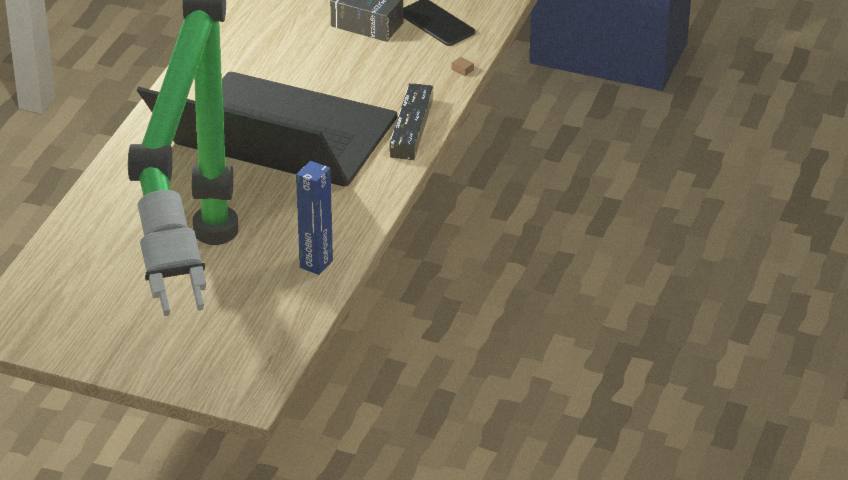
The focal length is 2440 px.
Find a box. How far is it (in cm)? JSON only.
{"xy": [314, 217], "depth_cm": 418.8}
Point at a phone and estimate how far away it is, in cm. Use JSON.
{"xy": [437, 22], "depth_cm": 487.0}
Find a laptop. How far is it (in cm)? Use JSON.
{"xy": [285, 141], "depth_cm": 434.5}
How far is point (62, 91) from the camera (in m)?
5.93
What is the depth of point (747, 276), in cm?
538.2
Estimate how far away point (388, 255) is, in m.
5.44
